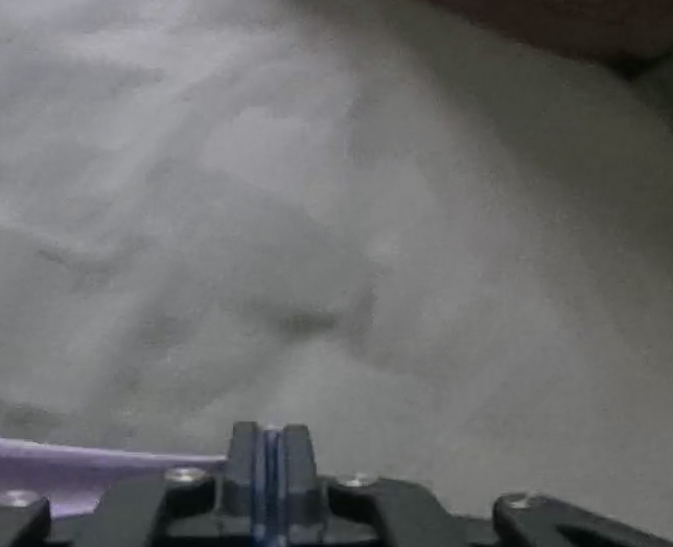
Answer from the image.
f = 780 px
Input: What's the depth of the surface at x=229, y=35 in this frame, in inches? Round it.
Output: 15 inches
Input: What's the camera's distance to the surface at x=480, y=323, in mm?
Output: 292 millimetres
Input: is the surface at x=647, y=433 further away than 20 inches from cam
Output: No
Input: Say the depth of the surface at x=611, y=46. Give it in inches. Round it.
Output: 27 inches
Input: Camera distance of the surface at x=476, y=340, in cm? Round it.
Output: 28 centimetres
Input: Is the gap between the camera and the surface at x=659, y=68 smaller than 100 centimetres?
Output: Yes
